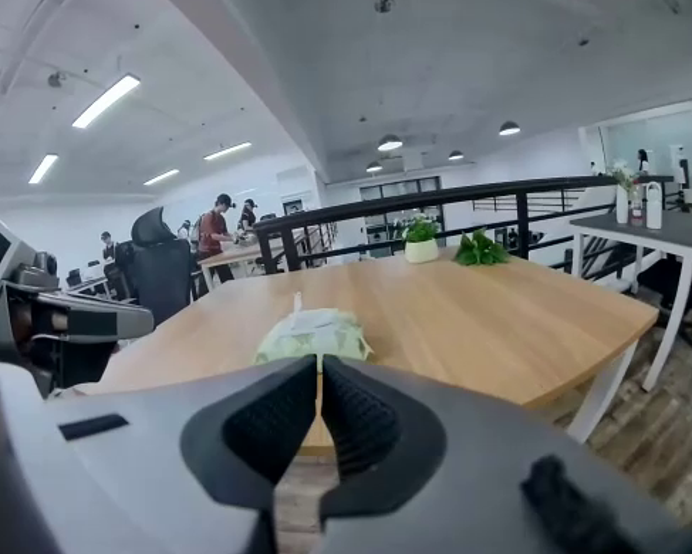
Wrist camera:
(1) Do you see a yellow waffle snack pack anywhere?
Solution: No
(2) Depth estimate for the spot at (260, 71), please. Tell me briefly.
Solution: It's about 111 centimetres away.
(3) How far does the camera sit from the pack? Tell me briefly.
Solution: The pack sits about 31 centimetres away.
